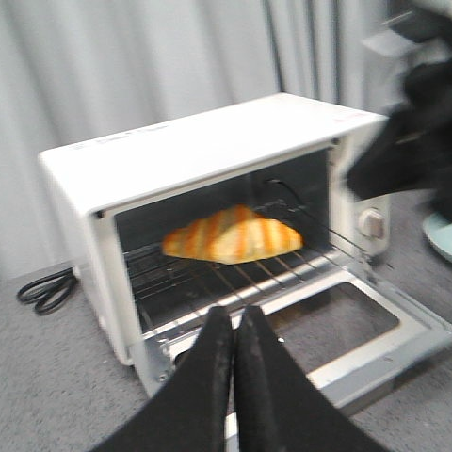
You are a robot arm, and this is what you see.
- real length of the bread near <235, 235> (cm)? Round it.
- About 14 centimeters.
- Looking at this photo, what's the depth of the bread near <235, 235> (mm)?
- 493 millimeters, roughly.
